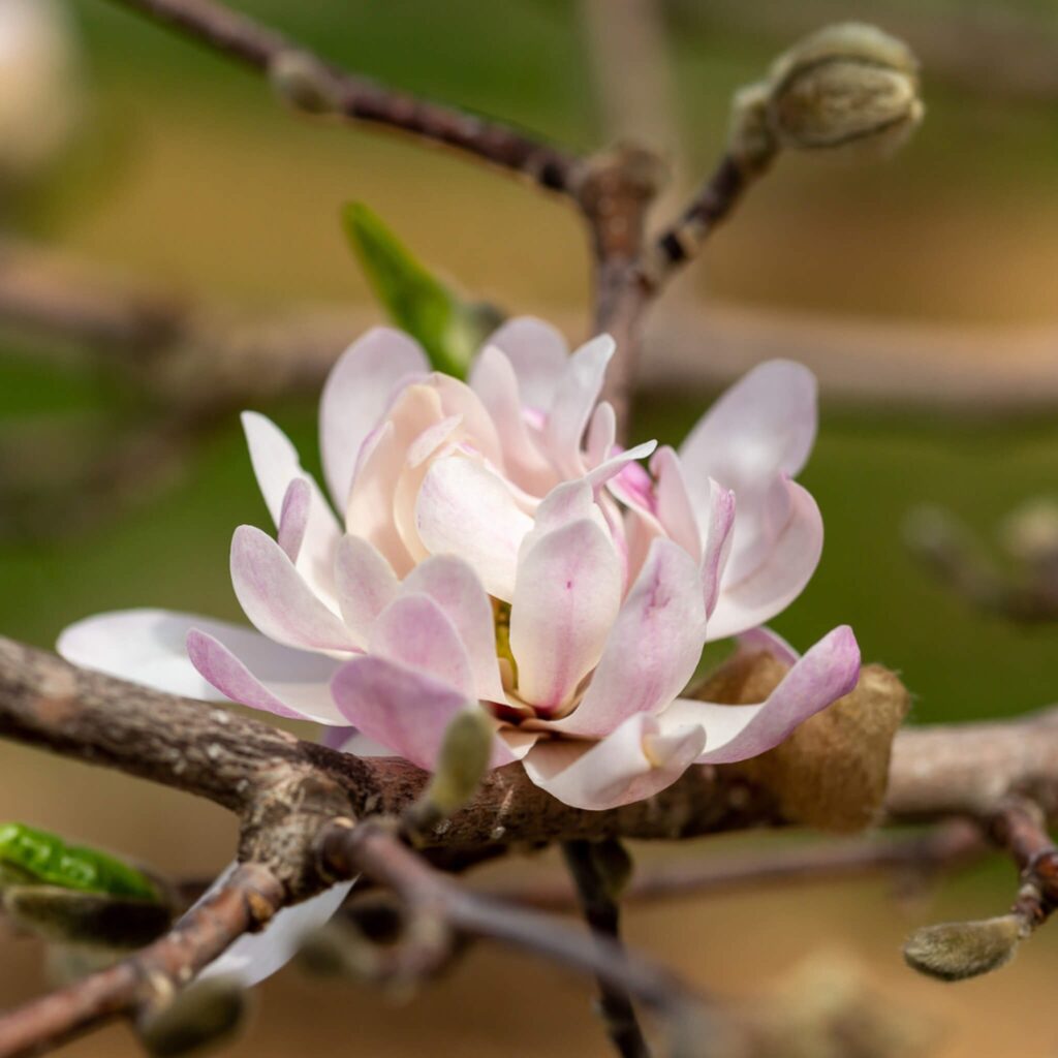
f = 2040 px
Prompt: From end to end, how long is the magnolia flower?
Response: Approx. 7.9 centimeters

Prompt: Width of the tan fuzzy bud casing at 821,744 please.
Response: Approx. 1.9 centimeters

Prompt: Quick one: the magnolia flower or the tree branch at 504,923, which is farther out from the camera?
Response: The magnolia flower

